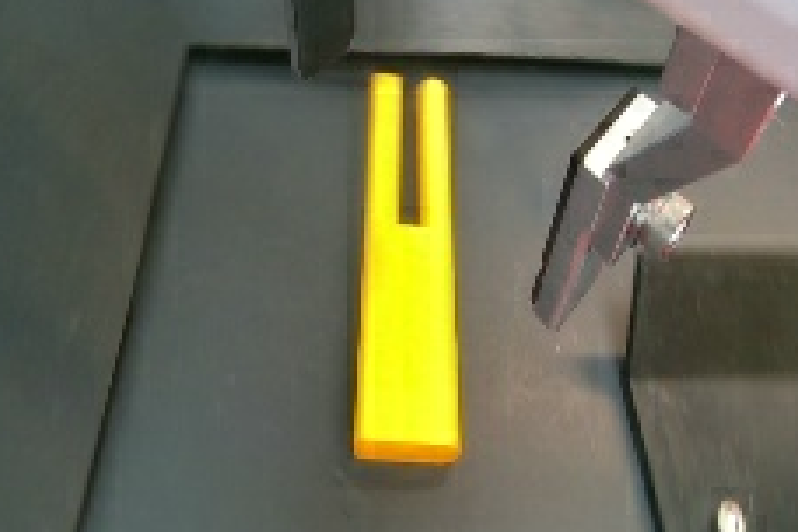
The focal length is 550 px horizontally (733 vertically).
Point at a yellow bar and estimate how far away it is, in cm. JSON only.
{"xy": [407, 379], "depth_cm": 20.8}
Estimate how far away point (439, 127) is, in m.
0.272
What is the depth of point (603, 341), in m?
0.239
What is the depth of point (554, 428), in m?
0.219
